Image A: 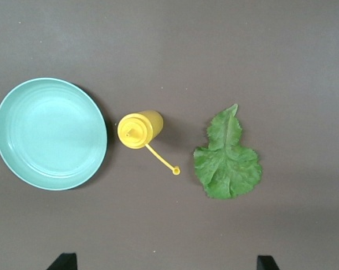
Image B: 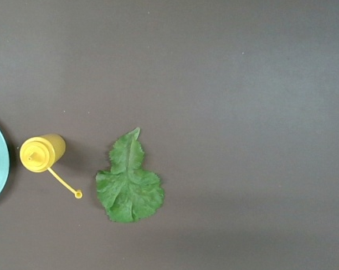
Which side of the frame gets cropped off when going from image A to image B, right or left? left
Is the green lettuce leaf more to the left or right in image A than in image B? right
